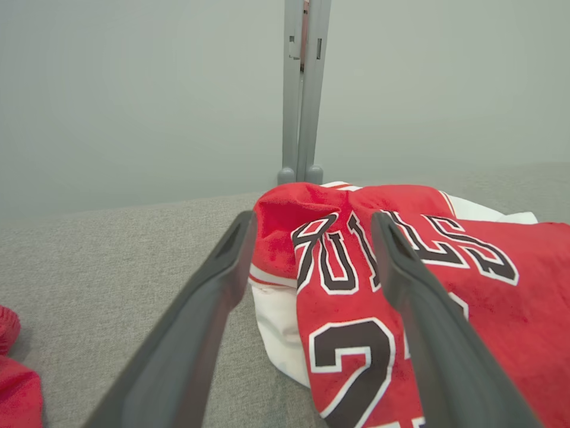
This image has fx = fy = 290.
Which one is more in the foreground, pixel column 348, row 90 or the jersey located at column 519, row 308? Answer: The jersey located at column 519, row 308
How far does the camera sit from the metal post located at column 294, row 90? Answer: 54.7 cm
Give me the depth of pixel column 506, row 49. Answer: 57.7 cm
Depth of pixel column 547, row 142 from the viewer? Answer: 77.2 cm
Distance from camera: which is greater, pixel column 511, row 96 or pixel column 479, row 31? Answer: Pixel column 511, row 96
